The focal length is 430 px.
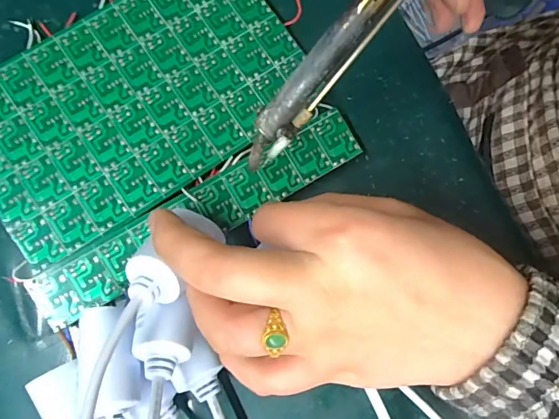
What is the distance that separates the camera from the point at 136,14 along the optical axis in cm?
25.2

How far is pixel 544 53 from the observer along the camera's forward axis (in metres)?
0.315

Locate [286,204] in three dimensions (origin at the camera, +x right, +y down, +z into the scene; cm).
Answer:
(0.3, -0.2, 18.7)

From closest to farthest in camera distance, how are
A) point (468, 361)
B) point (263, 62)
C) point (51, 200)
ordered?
point (468, 361), point (51, 200), point (263, 62)

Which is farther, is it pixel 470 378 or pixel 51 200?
pixel 51 200

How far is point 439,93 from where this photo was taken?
0.892 ft

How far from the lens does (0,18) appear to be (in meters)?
0.265

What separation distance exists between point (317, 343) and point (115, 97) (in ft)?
0.571

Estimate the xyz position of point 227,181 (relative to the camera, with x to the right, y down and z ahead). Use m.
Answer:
(-0.029, -0.015, 0.239)

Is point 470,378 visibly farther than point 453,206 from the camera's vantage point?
No

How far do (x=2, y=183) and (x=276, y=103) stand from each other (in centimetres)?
15.3

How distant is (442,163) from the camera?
26.1 centimetres

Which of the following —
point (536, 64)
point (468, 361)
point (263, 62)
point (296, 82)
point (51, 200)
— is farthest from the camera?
point (536, 64)

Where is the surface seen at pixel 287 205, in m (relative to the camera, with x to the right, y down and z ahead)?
(0.003, -0.002, 0.186)

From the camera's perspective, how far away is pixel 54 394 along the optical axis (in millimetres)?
205

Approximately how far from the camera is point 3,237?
23.2cm

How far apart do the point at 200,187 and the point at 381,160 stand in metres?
0.109

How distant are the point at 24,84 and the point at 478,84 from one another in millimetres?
332

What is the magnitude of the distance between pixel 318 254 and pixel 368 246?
1.8cm

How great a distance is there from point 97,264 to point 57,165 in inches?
2.31

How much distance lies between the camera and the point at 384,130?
0.264 metres

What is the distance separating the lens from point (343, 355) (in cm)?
16.9

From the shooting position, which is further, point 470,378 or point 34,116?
point 34,116
